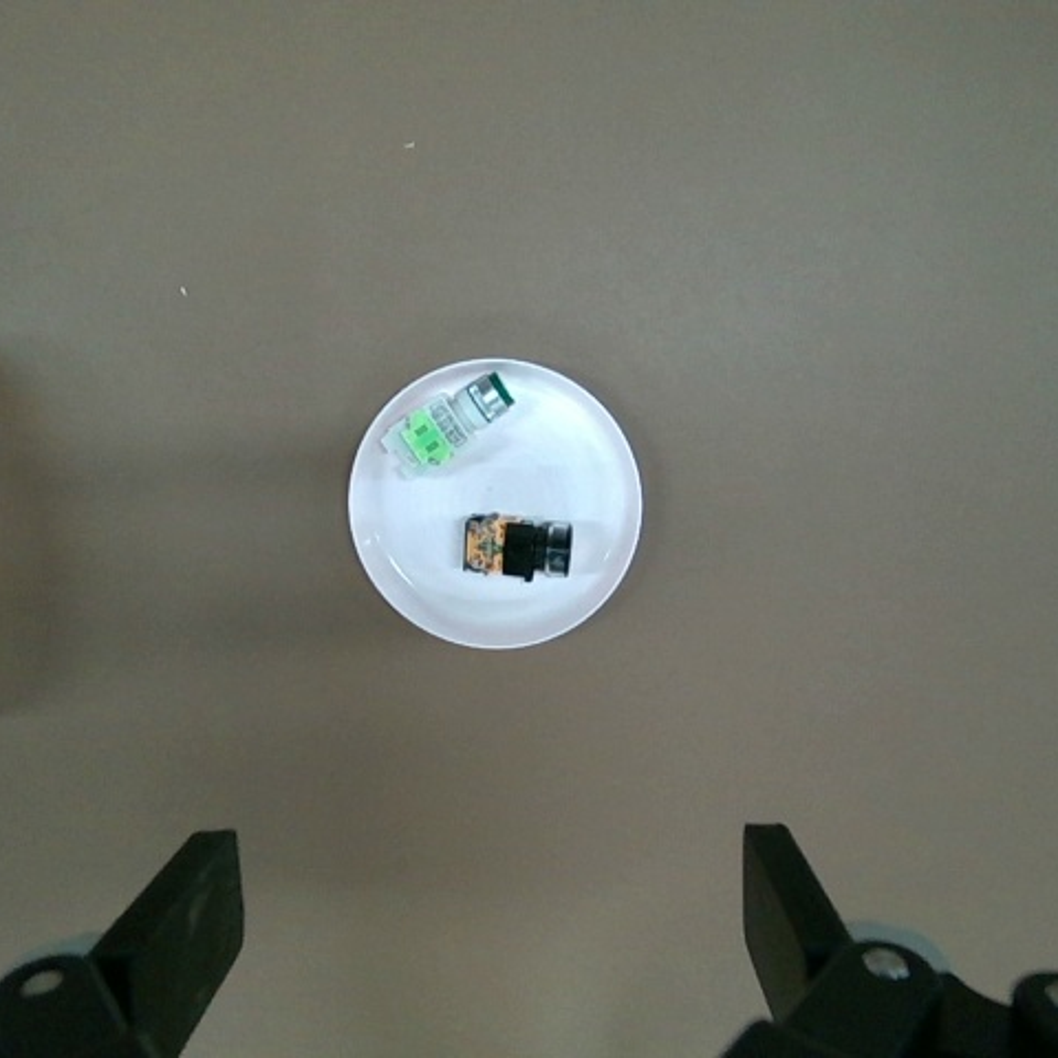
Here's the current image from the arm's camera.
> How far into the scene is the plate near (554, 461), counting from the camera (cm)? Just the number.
54.7
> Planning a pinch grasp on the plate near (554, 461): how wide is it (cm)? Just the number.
18.5
